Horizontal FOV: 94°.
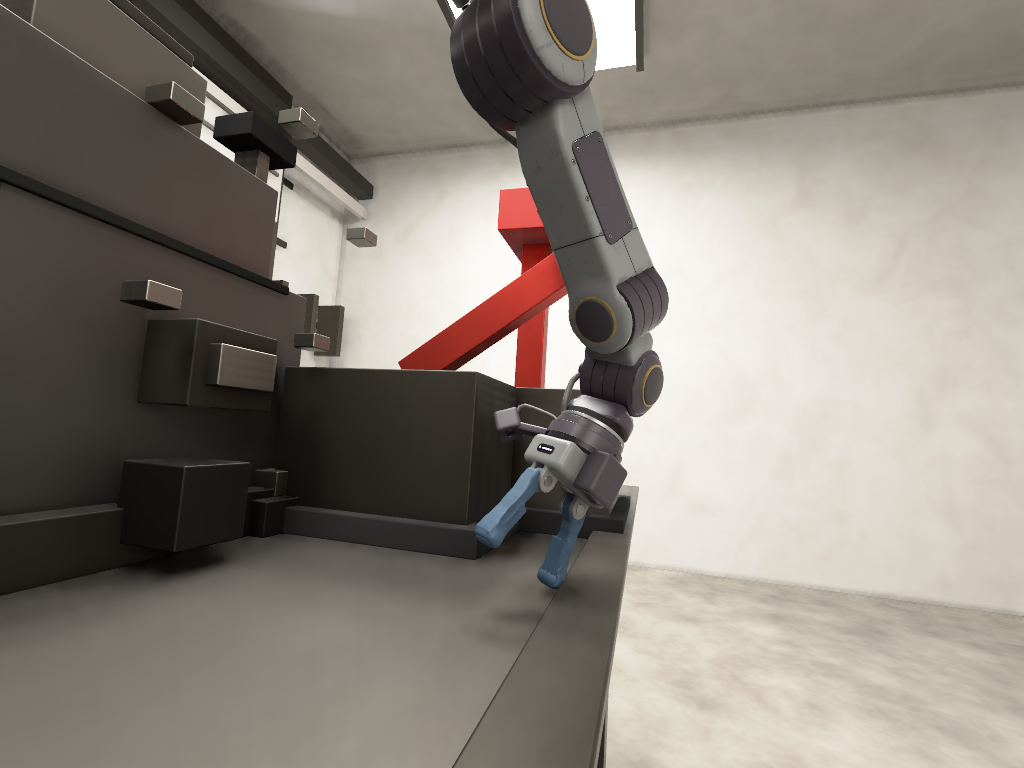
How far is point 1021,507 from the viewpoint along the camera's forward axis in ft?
9.852

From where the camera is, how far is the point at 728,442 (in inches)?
137.59

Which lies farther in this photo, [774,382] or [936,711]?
[774,382]

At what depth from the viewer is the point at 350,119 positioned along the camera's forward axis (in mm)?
4068

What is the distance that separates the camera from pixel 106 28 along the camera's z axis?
45.6cm

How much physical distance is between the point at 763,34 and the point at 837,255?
5.046 ft

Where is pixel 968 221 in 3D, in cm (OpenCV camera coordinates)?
(308.9, -110.0, 324.9)

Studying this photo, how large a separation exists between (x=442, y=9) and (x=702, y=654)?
372.3 centimetres

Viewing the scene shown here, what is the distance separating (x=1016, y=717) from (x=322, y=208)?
5.216 metres

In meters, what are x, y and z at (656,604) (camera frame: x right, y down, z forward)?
(0.830, 1.266, 2.757)

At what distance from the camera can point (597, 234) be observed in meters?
0.362

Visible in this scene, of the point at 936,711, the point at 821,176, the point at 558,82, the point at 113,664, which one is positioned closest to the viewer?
the point at 113,664

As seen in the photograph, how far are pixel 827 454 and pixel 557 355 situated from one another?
203.5 centimetres

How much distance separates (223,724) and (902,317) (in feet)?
13.803

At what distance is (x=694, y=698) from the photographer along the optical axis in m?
1.768

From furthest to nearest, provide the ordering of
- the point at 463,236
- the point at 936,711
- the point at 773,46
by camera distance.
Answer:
1. the point at 463,236
2. the point at 773,46
3. the point at 936,711

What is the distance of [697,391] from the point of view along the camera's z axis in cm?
359.1

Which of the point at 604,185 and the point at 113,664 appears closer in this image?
the point at 113,664

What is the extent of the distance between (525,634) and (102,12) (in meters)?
0.664

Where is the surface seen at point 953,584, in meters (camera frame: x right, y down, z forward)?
(2.806, 1.274, 3.051)

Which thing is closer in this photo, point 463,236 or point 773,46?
point 773,46

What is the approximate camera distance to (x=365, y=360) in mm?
4386

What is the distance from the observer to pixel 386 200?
4.519 m
